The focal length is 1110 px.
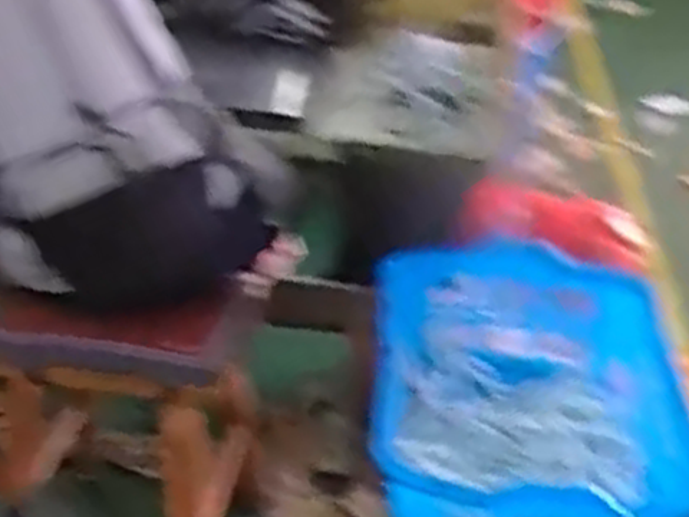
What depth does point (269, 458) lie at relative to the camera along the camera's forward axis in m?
2.01

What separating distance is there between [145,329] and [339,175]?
0.39 metres

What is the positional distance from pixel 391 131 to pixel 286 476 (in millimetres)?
658

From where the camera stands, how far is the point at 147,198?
1.45 metres

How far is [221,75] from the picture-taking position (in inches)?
80.61

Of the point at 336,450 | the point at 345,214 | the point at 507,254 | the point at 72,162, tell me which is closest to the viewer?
the point at 72,162

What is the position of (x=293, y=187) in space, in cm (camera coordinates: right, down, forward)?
(-7.9, -11.0, 171.8)

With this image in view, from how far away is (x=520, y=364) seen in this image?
1661 millimetres

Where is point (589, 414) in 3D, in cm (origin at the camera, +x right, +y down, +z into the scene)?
(33.5, 21.3, 151.5)

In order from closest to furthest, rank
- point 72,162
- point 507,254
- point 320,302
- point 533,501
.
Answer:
point 533,501
point 72,162
point 507,254
point 320,302

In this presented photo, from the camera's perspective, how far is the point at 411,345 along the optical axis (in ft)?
5.39

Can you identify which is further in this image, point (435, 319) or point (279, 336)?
point (279, 336)

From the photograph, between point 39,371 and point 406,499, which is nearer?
point 406,499

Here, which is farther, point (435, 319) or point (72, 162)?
point (435, 319)

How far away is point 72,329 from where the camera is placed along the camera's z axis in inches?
60.02

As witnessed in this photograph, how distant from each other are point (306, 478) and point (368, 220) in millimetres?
516

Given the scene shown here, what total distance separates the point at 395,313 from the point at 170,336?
333 millimetres

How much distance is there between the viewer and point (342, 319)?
230.5 centimetres

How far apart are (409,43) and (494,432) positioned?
62.4cm

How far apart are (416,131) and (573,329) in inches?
16.79

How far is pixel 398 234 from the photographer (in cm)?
185.8

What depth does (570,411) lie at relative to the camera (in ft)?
5.00

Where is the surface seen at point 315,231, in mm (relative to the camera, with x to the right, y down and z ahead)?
(-48, -43, 1801)
